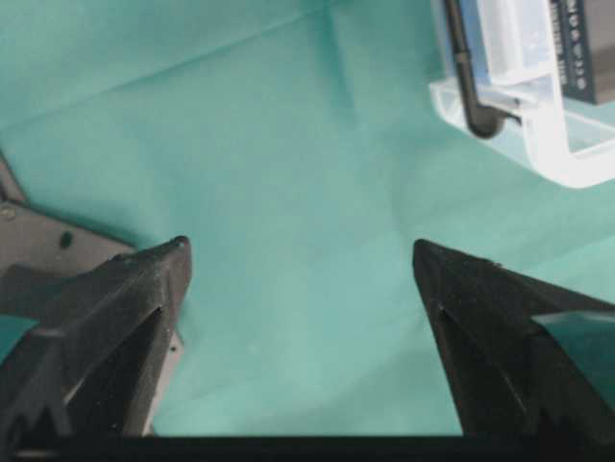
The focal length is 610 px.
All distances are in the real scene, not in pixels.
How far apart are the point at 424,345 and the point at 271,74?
247 mm

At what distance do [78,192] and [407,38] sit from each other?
24.8 cm

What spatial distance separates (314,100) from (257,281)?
0.139 meters

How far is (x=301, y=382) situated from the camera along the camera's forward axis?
0.491 meters

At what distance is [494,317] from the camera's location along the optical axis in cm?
10.9

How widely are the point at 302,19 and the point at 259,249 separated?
163 mm

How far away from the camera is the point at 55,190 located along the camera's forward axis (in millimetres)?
413

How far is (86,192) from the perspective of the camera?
416 mm

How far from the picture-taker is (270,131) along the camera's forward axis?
1.385ft

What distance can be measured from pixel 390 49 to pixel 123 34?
0.176 metres

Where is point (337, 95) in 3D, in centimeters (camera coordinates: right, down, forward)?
(2.8, -9.0, 42.1)

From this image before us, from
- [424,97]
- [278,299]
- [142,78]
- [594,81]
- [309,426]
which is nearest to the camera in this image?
[594,81]

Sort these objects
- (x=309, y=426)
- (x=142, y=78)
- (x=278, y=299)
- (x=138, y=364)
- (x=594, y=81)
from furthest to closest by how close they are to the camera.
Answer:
(x=309, y=426)
(x=278, y=299)
(x=142, y=78)
(x=594, y=81)
(x=138, y=364)

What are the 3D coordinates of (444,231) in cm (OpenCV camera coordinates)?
(11.2, 0.4, 46.6)

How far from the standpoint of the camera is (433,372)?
506 mm

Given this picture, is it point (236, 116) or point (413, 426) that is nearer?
point (236, 116)

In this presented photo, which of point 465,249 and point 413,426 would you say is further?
point 413,426

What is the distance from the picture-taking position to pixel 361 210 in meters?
0.451

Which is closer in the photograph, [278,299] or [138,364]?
[138,364]

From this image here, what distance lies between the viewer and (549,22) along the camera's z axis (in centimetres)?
26.2

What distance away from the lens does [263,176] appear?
432 millimetres

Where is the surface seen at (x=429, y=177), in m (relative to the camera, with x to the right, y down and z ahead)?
(0.097, -0.036, 0.451)
